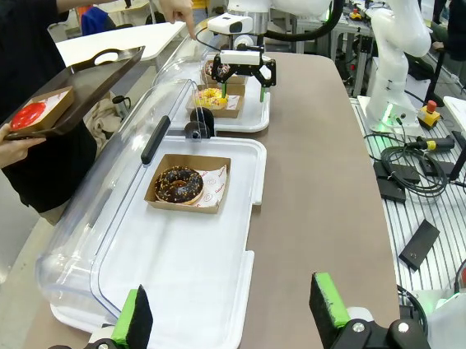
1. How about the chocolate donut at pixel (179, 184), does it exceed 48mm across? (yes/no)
yes
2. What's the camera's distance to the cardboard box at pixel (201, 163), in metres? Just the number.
0.605
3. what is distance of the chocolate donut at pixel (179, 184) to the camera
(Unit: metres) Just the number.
0.561
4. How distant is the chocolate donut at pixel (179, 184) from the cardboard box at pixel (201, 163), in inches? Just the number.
3.0
